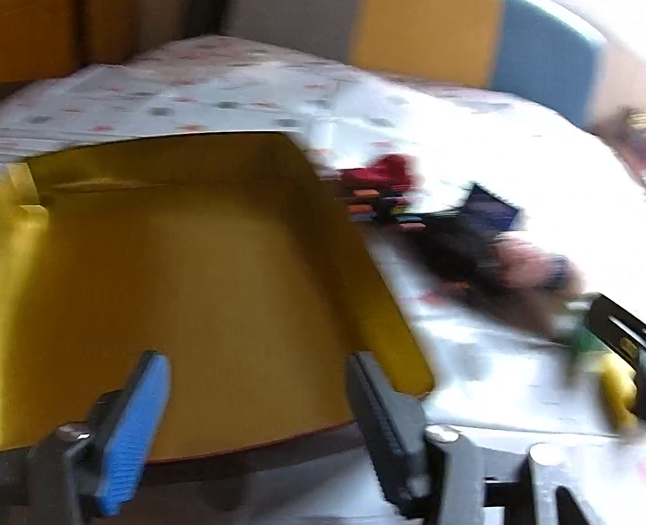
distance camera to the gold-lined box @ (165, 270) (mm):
270
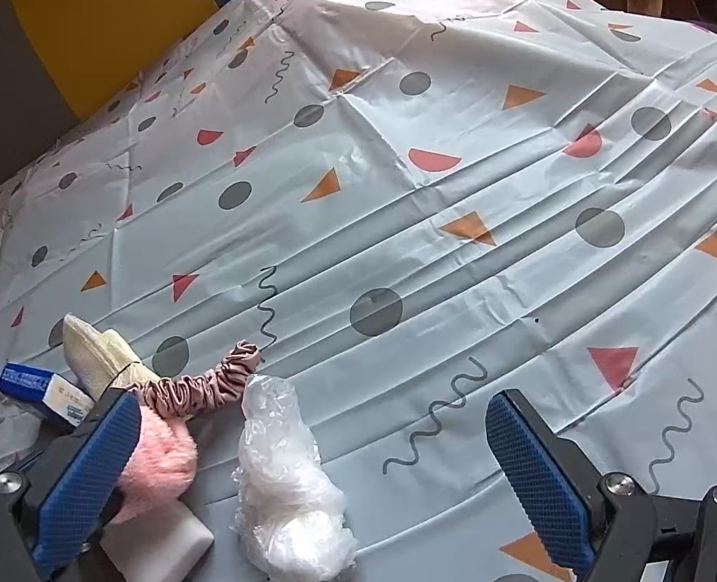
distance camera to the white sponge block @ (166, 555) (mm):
172
